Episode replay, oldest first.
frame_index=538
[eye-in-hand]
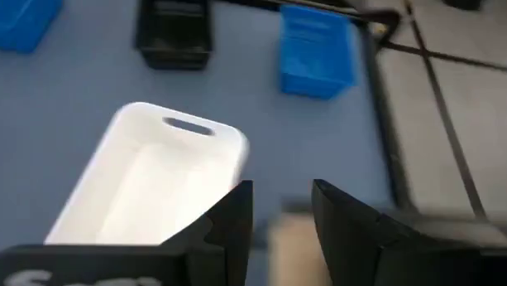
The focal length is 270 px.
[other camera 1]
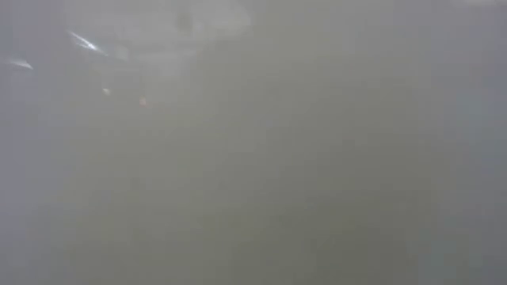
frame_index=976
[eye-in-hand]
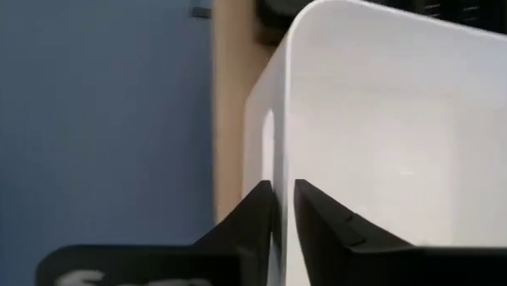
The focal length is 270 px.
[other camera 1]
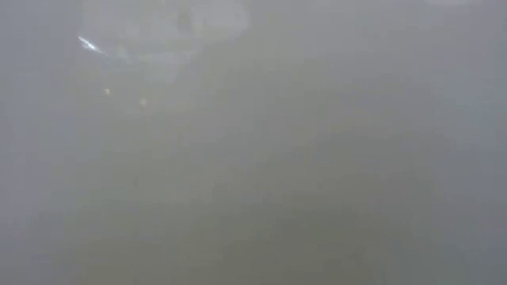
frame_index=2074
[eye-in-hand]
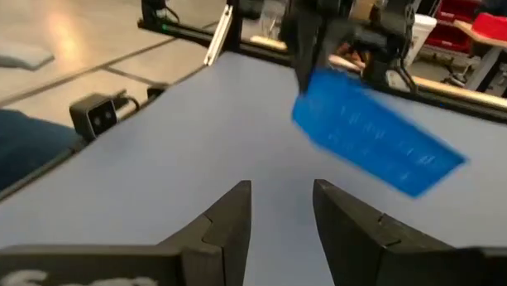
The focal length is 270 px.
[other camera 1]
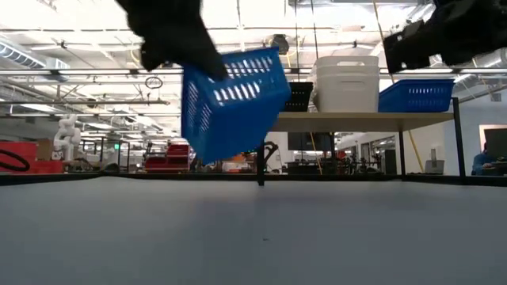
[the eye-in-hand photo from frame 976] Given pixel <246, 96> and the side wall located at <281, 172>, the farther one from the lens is pixel <246, 96>.
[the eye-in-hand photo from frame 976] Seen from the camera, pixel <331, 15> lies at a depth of 4.6 inches.
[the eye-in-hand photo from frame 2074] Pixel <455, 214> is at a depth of 13.2 inches.
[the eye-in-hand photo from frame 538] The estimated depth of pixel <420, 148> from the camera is 62.4 inches.
